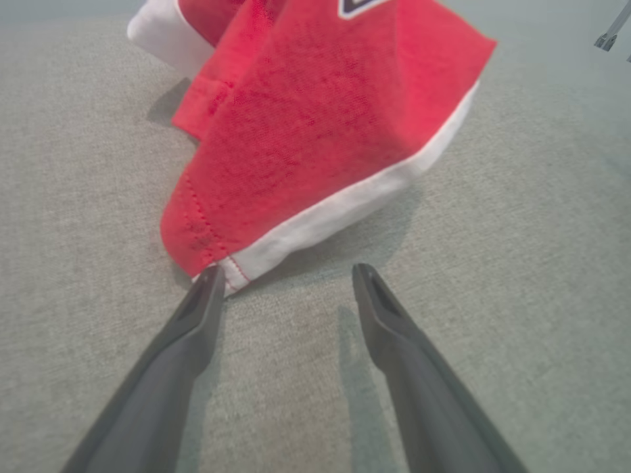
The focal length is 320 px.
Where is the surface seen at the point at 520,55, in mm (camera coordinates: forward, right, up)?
(336, 212, 187)

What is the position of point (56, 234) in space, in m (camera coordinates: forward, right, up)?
(0.112, -0.096, 0.000)

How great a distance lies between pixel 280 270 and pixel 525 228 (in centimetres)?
12.6

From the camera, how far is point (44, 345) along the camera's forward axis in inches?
3.61

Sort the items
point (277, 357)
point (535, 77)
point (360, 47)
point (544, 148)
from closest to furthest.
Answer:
1. point (360, 47)
2. point (277, 357)
3. point (544, 148)
4. point (535, 77)

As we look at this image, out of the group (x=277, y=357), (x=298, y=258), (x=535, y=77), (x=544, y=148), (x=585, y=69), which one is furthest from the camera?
(x=585, y=69)

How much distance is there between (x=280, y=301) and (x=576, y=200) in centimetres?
18.4

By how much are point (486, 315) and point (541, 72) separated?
0.306m

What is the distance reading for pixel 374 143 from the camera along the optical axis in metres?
0.087

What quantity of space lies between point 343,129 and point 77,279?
3.95 inches

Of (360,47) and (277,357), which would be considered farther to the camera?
(277,357)

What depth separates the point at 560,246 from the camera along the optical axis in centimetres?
16.6

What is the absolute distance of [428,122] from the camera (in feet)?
0.308

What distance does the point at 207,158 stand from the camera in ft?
0.299

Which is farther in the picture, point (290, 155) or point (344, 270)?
point (344, 270)

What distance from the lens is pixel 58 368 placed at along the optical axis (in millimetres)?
90

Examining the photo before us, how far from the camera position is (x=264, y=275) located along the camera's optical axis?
0.120 metres

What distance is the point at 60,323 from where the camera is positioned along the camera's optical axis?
0.315 feet

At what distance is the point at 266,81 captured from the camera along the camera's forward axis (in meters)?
0.081

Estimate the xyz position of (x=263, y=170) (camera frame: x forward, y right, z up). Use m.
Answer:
(0.090, -0.015, 0.019)

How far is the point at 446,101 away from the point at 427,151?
0.017 m

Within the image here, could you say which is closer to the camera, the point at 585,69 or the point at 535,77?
the point at 535,77

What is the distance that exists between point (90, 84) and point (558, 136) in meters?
0.306
